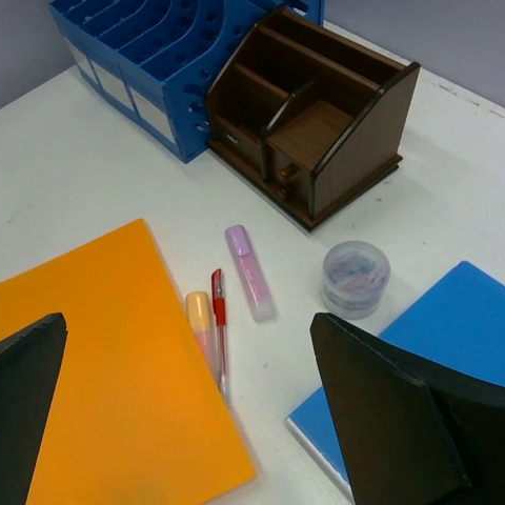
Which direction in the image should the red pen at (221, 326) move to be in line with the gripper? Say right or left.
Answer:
Left.
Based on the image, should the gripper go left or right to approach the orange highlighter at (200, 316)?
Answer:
Right.
